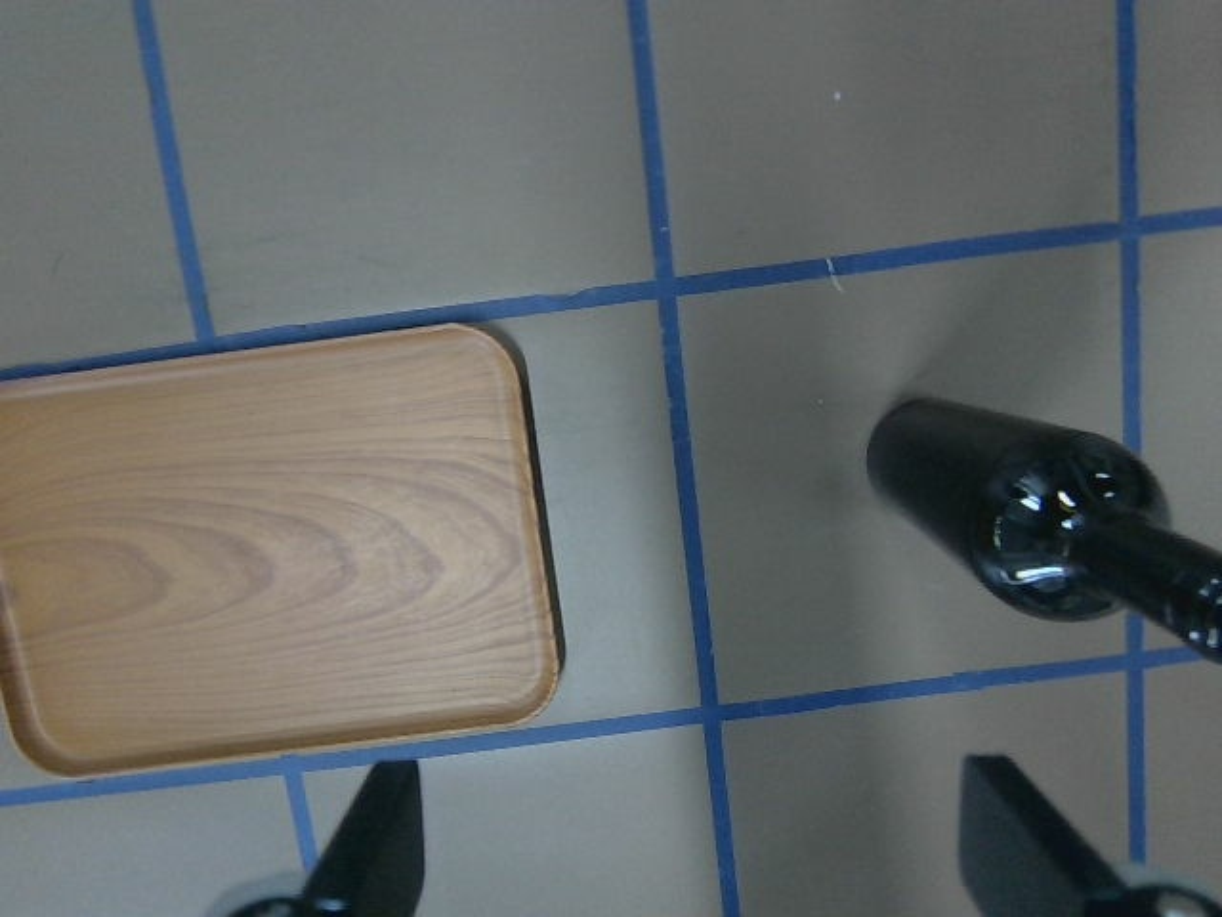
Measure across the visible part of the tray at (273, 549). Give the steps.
Actual size: about 22.7 cm
Edges: (239, 351), (290, 749)
Apparent size = sqrt((290 - 239)^2 + (749 - 351)^2) = 401 px
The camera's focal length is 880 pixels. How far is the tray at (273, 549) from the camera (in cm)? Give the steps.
Depth = focal length * actual size / apparent size = 880 * 22.7 / 401 = 49.8 cm
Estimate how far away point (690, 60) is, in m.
0.444
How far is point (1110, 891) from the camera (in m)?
0.111
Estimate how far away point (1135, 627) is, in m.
0.498
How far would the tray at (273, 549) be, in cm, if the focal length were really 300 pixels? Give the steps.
Depth = focal length * actual size / apparent size = 300 * 22.7 / 401 = 17.0 cm
